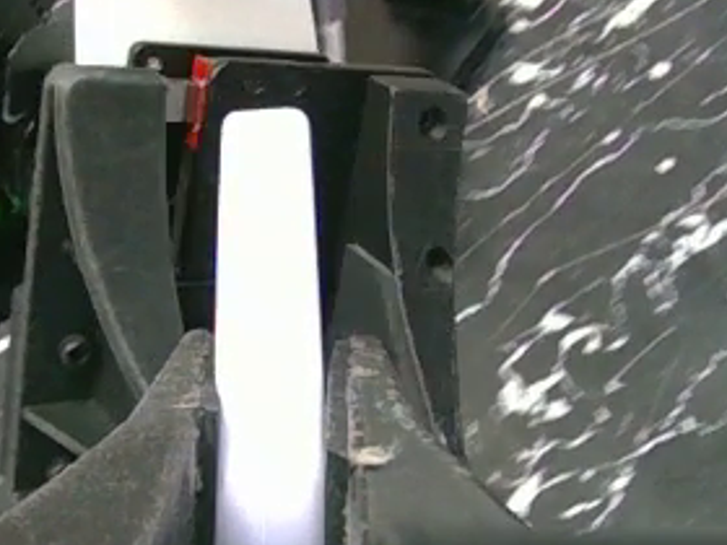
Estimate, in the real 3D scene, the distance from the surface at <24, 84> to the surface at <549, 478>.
About 19.8 centimetres.
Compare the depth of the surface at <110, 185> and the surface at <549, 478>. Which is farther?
The surface at <549, 478>.
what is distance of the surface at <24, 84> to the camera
About 28.4 centimetres.
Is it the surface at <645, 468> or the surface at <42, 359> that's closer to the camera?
The surface at <42, 359>.
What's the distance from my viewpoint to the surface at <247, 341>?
About 12.7 centimetres.
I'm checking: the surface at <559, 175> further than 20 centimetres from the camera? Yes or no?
Yes.
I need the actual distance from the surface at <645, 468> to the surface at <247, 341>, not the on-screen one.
About 24.7 centimetres.
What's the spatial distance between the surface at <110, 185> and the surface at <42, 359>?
About 4.4 centimetres.
